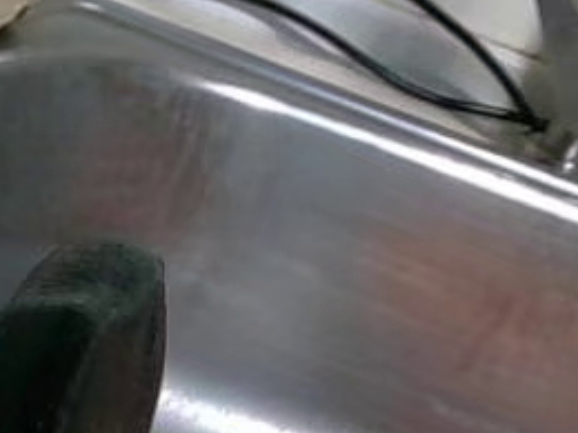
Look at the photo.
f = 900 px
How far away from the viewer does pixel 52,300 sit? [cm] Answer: 8.1 centimetres
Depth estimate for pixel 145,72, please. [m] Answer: 0.373 metres
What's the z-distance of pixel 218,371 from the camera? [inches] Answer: 16.8 inches
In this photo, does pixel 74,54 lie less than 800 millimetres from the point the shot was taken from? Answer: yes
